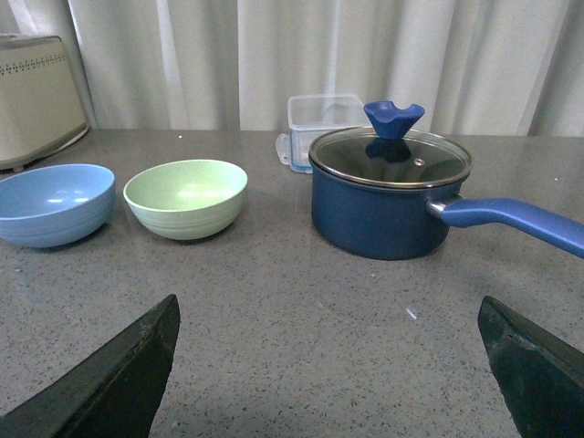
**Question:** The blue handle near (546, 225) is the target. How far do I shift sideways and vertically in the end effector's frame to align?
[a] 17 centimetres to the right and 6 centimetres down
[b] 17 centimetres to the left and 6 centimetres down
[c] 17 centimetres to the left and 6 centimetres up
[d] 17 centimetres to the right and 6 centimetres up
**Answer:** a

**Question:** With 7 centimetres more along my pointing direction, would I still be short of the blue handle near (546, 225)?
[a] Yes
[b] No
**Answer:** a

